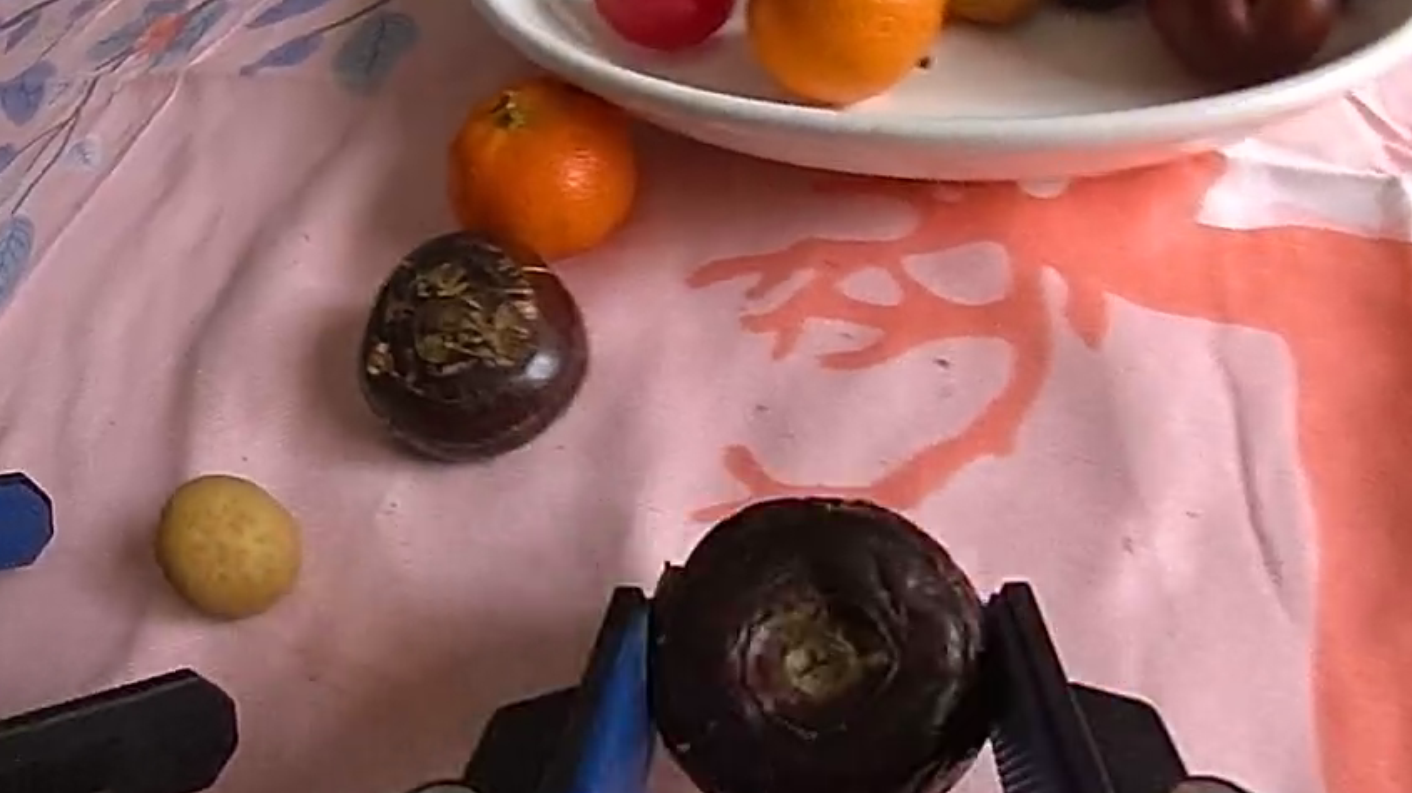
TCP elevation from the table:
1.5 cm.
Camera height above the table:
13.9 cm.
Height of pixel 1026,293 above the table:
0.0 cm.
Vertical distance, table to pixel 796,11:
3.2 cm.
